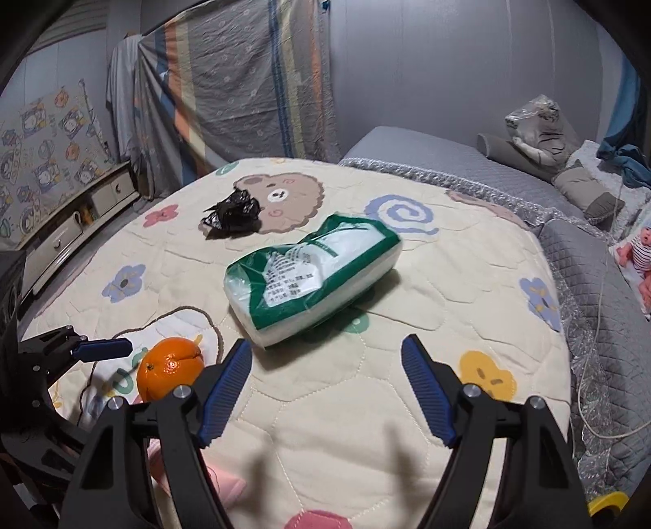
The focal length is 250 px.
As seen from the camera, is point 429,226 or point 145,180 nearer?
point 429,226

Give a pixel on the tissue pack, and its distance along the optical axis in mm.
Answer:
[308, 276], 193 mm

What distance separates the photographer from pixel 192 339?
0.663ft

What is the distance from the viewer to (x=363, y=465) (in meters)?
0.125

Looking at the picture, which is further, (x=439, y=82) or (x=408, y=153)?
(x=439, y=82)

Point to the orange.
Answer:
[168,366]

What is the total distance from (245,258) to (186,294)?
0.087 metres

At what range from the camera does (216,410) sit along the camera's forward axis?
6.9cm

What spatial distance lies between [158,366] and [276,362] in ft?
0.308

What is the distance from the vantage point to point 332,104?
1278 mm

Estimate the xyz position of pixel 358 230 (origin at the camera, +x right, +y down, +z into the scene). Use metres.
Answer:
(0.030, -0.043, 0.225)

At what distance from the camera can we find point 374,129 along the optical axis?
1.444 metres

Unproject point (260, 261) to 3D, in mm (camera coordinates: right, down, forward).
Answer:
(-58, -15, 217)

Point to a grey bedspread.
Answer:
(589,293)

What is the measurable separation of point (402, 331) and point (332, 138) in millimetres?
1482

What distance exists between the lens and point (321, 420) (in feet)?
0.499

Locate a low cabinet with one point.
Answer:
(74, 228)

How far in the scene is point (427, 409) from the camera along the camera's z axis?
0.254 ft

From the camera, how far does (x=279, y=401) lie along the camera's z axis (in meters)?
0.163

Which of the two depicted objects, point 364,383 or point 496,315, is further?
point 496,315

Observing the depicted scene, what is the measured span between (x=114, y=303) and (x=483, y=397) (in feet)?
1.173
